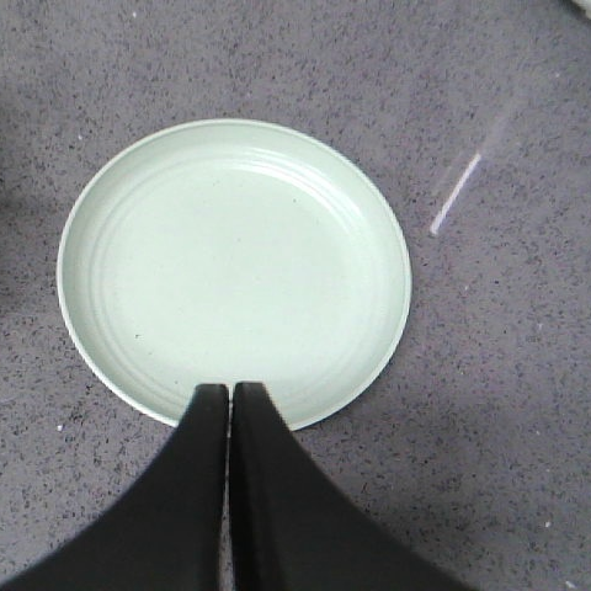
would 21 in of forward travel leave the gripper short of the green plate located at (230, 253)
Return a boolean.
False
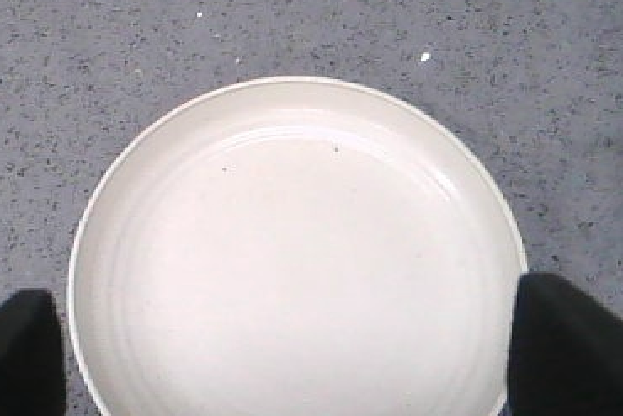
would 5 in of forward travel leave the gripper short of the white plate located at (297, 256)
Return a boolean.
True
